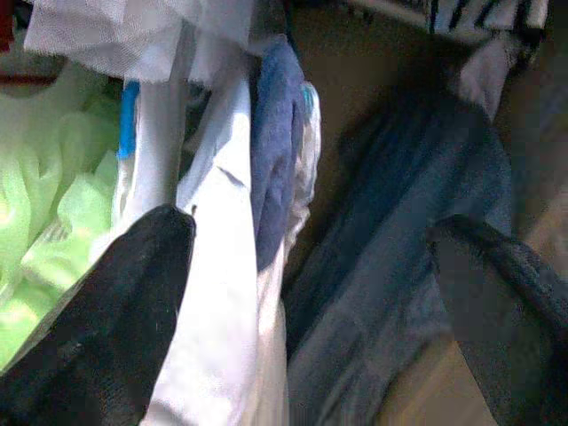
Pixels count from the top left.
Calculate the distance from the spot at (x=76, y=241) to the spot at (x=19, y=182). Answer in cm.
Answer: Roughly 6 cm.
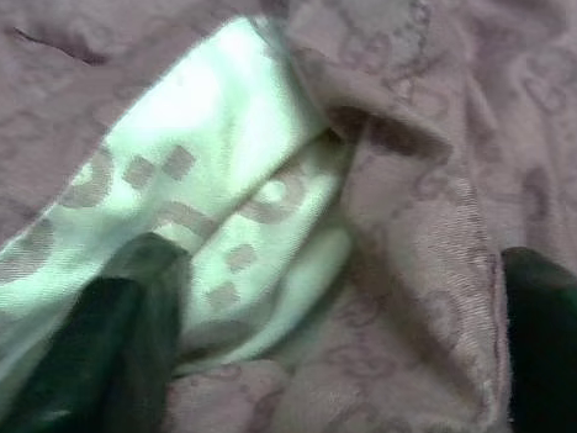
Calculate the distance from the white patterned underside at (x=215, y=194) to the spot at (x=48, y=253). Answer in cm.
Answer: Roughly 3 cm.
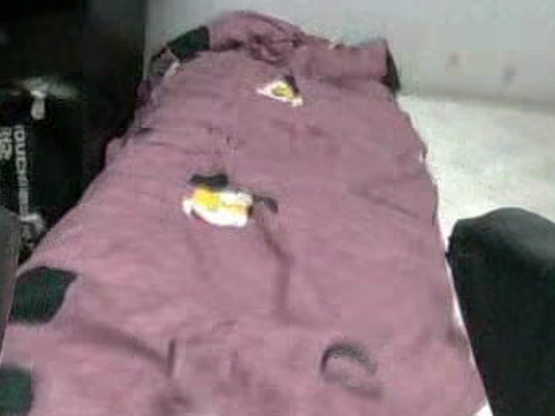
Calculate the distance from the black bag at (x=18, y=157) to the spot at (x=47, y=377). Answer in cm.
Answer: Roughly 85 cm.
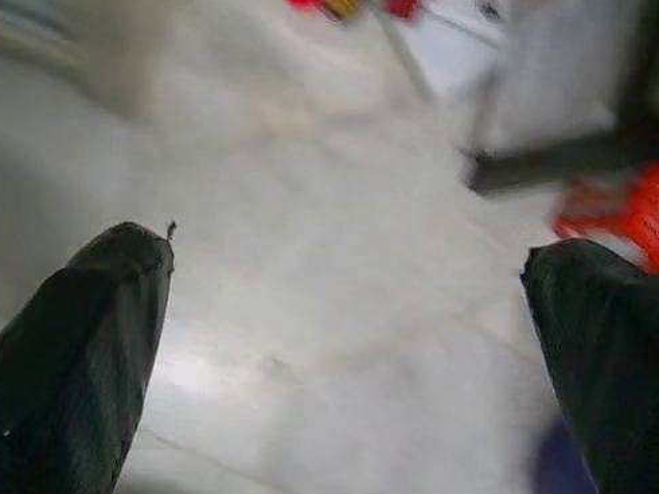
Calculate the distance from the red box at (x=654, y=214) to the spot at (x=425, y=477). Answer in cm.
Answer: Roughly 44 cm.
